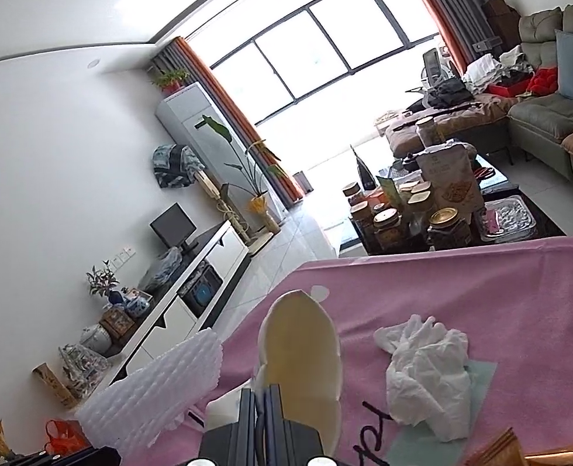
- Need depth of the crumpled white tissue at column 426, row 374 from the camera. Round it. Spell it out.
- twenty centimetres
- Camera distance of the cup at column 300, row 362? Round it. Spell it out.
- fourteen centimetres
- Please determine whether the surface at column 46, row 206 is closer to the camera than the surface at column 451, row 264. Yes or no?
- no
